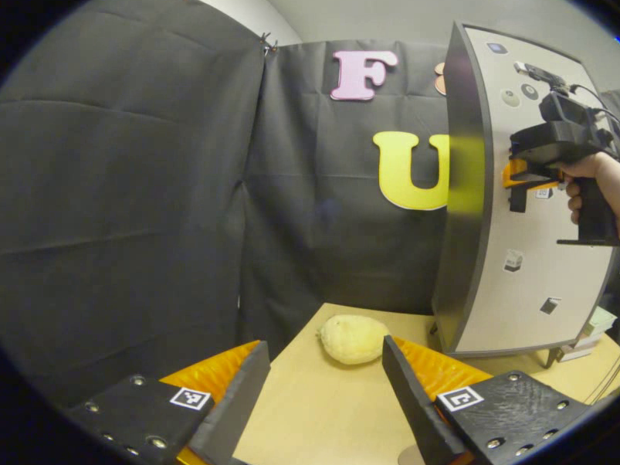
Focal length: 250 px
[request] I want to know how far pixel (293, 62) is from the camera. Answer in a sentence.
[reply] The distance between the lens and pixel (293, 62) is 88.3 centimeters.
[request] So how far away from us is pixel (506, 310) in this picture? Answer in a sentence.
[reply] The camera is separated from pixel (506, 310) by 34.4 centimeters.
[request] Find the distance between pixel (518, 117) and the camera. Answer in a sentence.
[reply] Seen from the camera, pixel (518, 117) lies at a depth of 27.2 centimeters.
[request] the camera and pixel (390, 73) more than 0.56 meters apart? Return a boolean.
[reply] true
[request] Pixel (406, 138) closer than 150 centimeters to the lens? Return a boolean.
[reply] true
